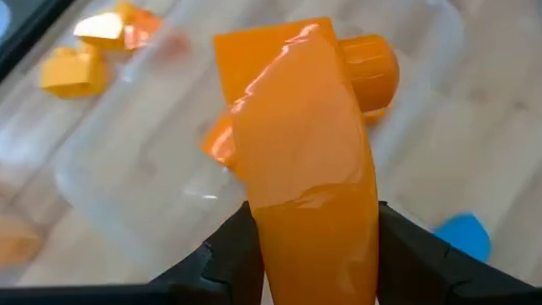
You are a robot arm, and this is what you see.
Between the orange block seen at <303, 143> and pixel <144, 230>, the greater distance from the camera belongs to pixel <144, 230>.
The distance between the lens and pixel <418, 24> is 376 millimeters.
The direct distance between pixel <144, 230> and the orange block seen at <303, 143> works out to 334 millimeters.
Of the two, pixel <340, 192> and pixel <26, 278>, the one nearest the camera is pixel <340, 192>.
The z-distance from the camera to pixel <44, 209> is 408 millimeters.
From the look of it, pixel <86, 281> is 376 millimeters from the camera.
Measured from the camera, pixel <349, 74> is 103 millimeters away.
Going straight from pixel <340, 192> to pixel <44, 209> covers 432 millimeters.
